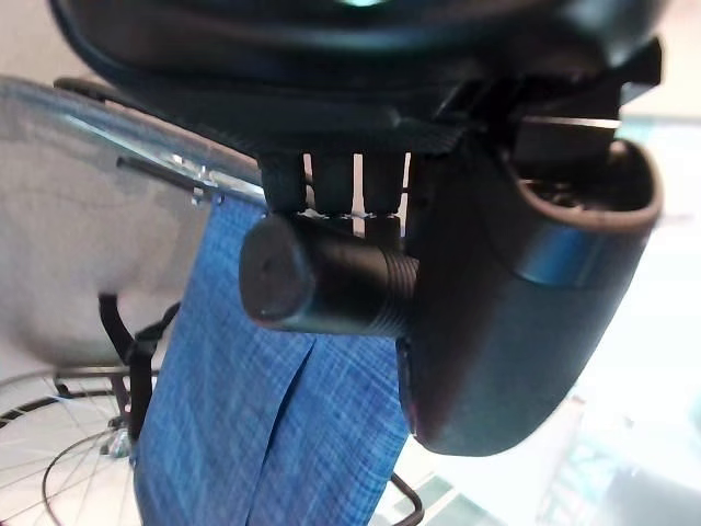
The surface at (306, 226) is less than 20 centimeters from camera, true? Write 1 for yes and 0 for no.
1

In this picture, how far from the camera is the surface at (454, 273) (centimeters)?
6.9

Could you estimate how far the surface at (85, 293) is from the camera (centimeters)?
63.9

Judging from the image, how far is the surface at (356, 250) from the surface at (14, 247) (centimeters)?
74.1

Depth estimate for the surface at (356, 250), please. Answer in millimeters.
90

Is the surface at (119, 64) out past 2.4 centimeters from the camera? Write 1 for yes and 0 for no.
1

